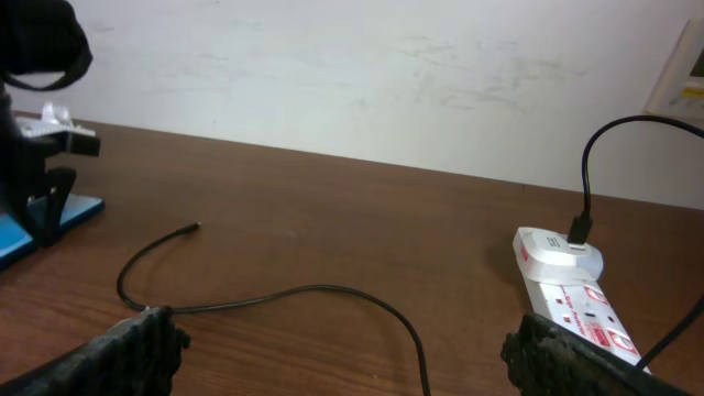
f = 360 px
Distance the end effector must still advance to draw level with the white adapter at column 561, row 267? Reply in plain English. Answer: Looking down the gripper's axis, the fingertips are behind the white adapter at column 561, row 267 by 204 mm.
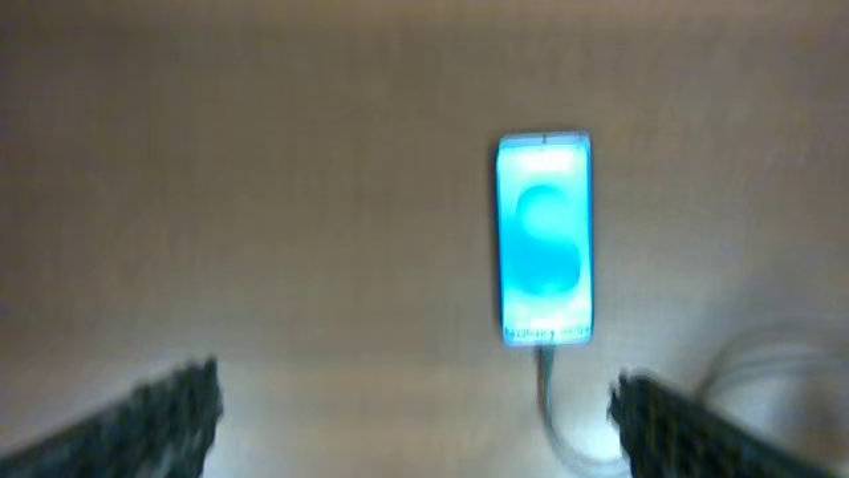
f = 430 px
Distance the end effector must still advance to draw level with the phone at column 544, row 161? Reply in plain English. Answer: Looking down the gripper's axis, the fingertips are behind the phone at column 544, row 161 by 263 mm.
